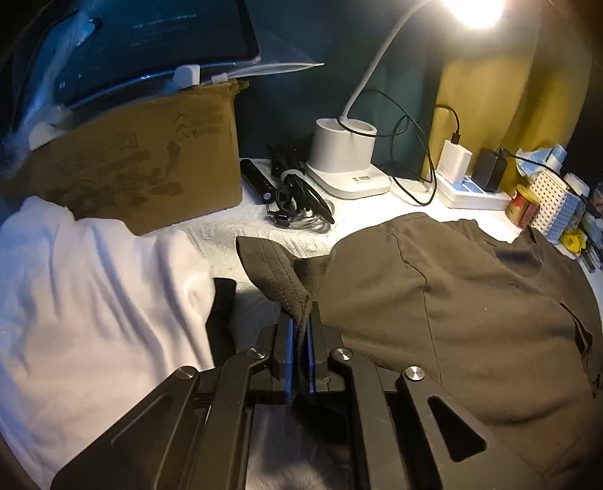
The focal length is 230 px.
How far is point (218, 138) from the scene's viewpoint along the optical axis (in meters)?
0.17

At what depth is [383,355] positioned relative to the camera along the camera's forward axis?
13.0 cm

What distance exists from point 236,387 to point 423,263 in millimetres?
165

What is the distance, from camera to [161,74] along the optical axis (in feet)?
0.37

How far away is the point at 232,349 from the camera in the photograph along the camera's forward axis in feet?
0.43

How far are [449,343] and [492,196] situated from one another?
0.983 feet

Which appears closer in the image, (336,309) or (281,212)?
(336,309)

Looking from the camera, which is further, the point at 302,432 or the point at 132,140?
the point at 132,140

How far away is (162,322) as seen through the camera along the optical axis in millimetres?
115

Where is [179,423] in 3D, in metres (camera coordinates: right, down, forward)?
(-0.033, 0.048, 0.044)

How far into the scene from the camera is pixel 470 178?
0.31 meters

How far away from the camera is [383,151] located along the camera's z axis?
0.32m

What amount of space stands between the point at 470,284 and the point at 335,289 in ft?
0.42

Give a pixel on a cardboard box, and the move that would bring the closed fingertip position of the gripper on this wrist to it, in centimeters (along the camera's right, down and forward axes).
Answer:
[132,162], offset (-13.7, -10.6, 1.4)

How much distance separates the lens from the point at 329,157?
0.27 metres

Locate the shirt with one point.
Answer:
(471, 302)

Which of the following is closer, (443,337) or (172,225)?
(443,337)

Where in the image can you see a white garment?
[94, 302]

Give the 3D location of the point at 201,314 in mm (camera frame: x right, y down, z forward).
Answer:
(-57, 38, 122)

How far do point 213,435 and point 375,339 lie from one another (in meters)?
0.12
